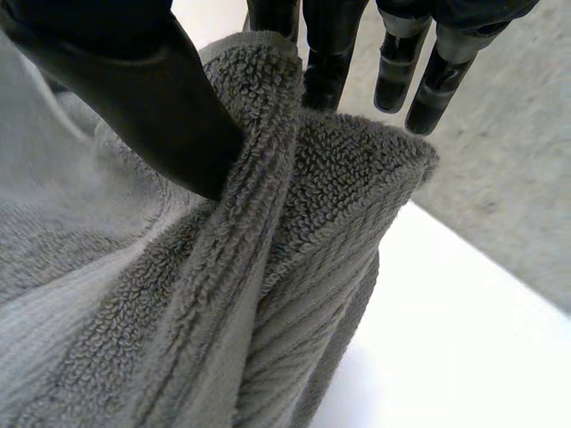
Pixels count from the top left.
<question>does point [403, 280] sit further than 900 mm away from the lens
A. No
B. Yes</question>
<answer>A. No</answer>
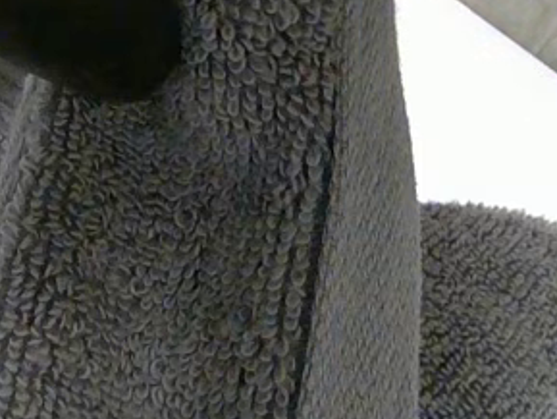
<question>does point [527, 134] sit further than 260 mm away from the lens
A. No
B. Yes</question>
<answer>B. Yes</answer>
